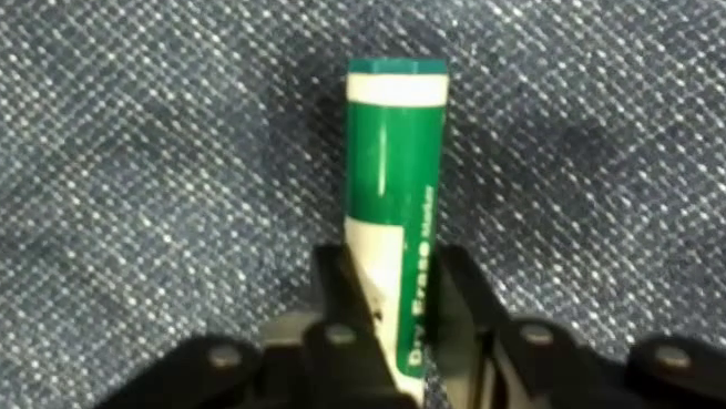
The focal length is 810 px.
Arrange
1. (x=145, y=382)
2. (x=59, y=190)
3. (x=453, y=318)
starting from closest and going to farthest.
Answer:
(x=145, y=382), (x=453, y=318), (x=59, y=190)

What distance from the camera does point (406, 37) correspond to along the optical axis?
0.601ft

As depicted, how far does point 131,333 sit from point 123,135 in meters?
0.049

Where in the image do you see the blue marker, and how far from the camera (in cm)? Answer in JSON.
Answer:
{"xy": [398, 152], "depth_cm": 15.6}

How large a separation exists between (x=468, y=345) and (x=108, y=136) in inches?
3.72

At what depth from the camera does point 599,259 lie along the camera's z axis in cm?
19.9

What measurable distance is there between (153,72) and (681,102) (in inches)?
4.62

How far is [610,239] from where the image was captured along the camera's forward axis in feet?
0.648

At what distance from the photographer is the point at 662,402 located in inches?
4.87

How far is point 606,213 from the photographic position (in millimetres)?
196

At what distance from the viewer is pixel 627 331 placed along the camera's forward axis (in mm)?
204

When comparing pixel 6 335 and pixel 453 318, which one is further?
pixel 6 335

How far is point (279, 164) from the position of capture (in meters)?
0.188

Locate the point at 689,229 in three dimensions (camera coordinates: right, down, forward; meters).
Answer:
(0.073, 0.006, 0.199)

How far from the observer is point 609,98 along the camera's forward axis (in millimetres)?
190

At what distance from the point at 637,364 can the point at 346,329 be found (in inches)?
1.70

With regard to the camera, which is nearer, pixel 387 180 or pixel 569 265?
pixel 387 180

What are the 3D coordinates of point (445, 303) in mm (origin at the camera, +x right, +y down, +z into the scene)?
(15, 19, 159)
